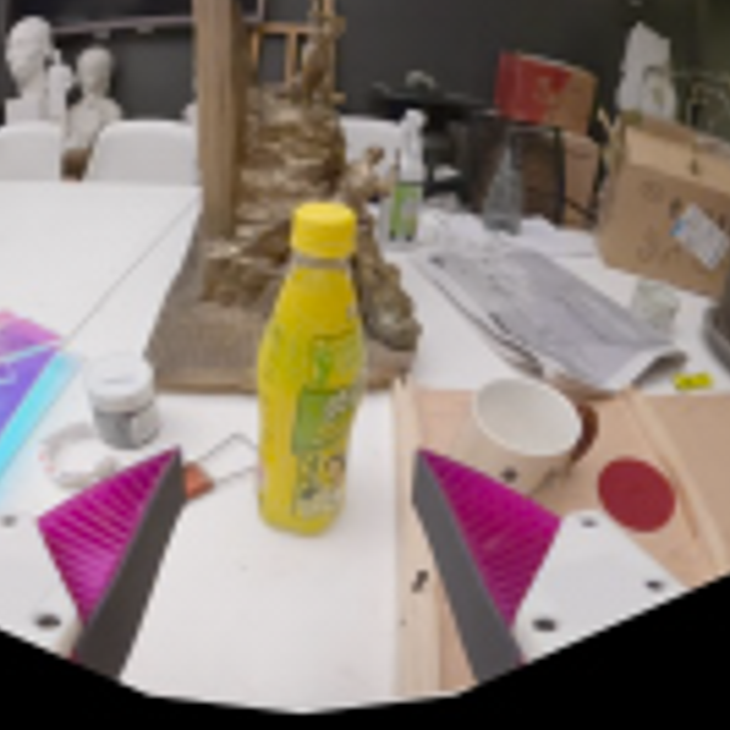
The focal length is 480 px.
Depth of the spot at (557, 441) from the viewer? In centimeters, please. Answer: 33.7 centimeters
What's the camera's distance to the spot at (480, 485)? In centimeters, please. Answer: 14.1 centimeters
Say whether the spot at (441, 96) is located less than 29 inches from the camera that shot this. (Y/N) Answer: N
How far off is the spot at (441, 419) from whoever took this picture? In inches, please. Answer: 17.7 inches
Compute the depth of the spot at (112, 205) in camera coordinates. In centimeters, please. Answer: 82.0 centimeters
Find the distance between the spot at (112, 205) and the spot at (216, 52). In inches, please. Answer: 22.7 inches
